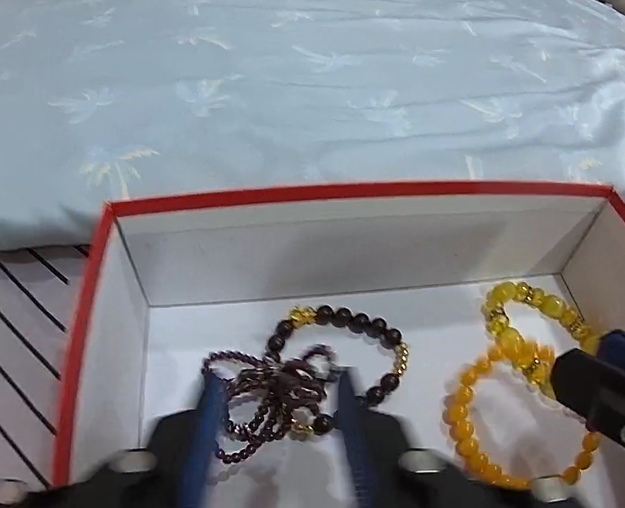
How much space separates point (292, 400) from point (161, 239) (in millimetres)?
78

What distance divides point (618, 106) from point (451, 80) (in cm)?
19.1

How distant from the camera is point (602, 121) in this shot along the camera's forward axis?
283 mm

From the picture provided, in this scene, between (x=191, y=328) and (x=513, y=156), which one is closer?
(x=191, y=328)

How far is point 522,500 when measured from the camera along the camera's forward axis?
2.57 inches

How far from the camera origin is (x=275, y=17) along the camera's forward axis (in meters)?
0.336

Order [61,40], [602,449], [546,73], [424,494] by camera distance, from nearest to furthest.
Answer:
[424,494] → [602,449] → [61,40] → [546,73]

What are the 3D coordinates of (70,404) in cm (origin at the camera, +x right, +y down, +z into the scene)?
(-6.3, 4.0, 9.6)

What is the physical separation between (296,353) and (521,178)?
150 mm

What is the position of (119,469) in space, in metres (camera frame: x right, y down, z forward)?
(-0.036, 0.041, 0.070)

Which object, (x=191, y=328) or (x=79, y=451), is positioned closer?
(x=79, y=451)

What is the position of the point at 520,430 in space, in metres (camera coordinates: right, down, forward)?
(0.089, 0.073, 0.158)

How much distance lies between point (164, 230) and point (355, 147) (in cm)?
11.0

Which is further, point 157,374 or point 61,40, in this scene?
point 61,40

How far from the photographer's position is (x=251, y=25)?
0.321 meters

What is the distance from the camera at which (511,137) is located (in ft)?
0.796

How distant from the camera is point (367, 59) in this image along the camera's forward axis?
0.292 metres

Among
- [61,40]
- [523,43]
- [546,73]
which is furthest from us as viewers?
[523,43]

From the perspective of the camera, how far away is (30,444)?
13.6 cm

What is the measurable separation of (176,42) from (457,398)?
0.299 metres

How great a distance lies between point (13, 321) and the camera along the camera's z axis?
171mm

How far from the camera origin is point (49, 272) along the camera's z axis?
0.629ft

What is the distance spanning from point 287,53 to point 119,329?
0.229 m
